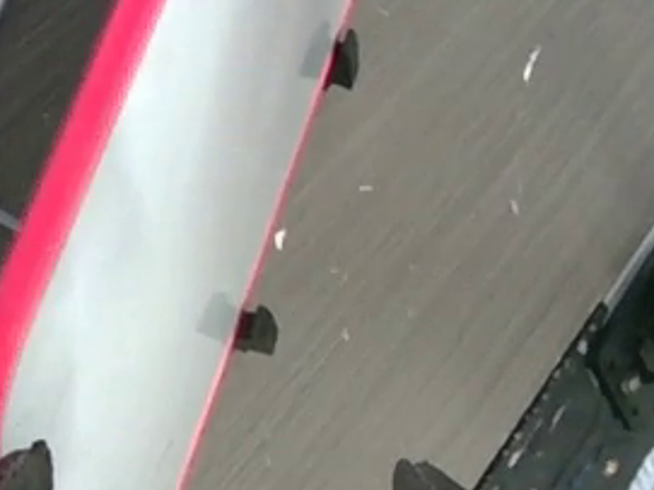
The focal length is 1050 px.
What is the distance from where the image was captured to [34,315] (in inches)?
5.48

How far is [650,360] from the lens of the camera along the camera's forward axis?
2.281 ft

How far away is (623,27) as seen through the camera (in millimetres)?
728

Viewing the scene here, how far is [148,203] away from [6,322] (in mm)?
55

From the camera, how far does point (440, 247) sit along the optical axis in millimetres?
583

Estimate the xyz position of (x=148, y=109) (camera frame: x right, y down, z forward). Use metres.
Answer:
(-0.029, -0.021, 0.168)

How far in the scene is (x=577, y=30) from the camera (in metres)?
0.688

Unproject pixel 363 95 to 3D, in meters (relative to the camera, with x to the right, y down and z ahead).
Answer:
(0.017, -0.076, 0.549)

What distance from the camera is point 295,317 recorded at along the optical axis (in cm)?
50.4

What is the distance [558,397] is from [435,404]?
0.366 ft

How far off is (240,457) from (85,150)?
344mm

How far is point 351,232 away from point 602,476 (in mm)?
261

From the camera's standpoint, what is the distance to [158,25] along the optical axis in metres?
0.157

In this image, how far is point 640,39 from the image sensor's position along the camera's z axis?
2.428ft

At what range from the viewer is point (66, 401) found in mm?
170

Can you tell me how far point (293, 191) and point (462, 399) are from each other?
161mm

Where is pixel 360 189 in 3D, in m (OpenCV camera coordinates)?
(0.016, -0.027, 0.542)

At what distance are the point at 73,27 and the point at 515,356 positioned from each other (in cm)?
32.5
